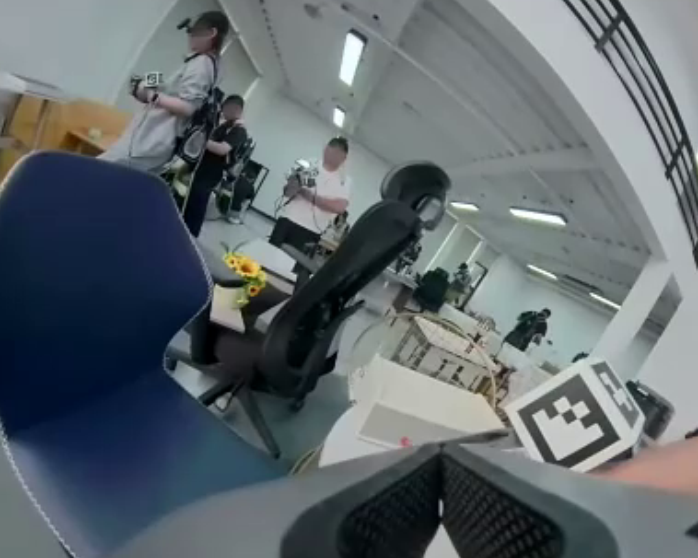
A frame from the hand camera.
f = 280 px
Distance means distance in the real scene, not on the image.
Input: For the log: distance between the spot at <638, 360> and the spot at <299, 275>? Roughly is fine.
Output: 5.2 m
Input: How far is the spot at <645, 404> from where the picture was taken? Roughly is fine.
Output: 1.4 m
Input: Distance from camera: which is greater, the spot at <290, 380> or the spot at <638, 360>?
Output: the spot at <638, 360>
